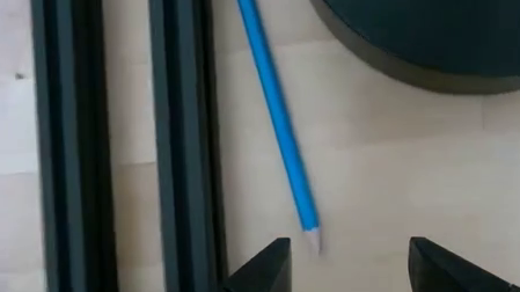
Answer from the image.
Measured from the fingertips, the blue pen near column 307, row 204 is 5.5 centimeters away.
